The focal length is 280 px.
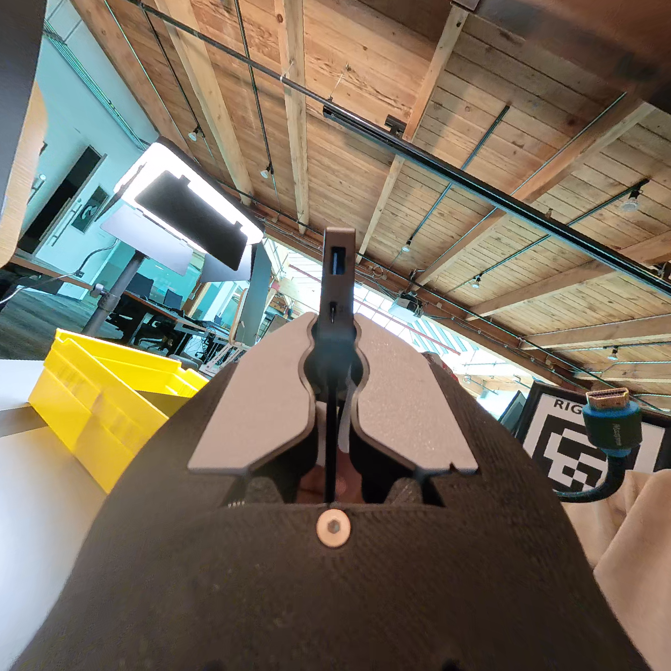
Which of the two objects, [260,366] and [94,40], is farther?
[94,40]

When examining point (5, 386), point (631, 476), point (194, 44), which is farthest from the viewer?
point (194, 44)

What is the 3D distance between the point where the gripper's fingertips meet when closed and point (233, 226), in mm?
447

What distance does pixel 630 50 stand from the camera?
1.201m

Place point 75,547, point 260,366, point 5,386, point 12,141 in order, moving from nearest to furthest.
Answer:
1. point 260,366
2. point 75,547
3. point 12,141
4. point 5,386

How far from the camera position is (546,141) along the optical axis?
7.603ft

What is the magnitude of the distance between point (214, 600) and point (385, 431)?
45 mm

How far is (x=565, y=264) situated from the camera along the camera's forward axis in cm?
342.7

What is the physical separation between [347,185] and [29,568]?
442.9 cm

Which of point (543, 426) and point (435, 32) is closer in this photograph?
point (543, 426)

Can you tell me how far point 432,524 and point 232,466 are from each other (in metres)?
0.043

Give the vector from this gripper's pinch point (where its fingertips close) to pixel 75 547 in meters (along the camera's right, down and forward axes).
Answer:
(-0.209, 0.180, 0.083)

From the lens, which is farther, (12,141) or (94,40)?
(94,40)

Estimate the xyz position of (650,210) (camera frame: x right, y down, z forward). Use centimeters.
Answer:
(270.3, -107.0, 241.8)

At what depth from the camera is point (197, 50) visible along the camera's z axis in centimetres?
299.8

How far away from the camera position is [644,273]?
2478mm

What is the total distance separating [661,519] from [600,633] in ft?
1.337

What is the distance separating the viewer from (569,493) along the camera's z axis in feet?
0.639

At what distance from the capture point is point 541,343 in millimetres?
4977

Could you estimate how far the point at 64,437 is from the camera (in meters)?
0.337

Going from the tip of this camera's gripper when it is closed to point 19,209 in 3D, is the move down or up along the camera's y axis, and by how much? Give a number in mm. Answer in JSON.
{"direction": "up", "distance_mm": 124}

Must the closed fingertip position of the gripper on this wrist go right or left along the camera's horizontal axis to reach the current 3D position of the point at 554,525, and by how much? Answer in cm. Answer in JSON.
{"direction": "right", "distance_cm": 4.2}

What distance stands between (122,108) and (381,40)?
4323mm

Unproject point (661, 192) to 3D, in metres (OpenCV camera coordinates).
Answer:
(2.604, -1.140, 2.247)

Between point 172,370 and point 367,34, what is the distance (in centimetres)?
305.0

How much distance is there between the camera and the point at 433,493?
60mm

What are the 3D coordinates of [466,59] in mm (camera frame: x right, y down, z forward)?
(967, -2039, 2080)
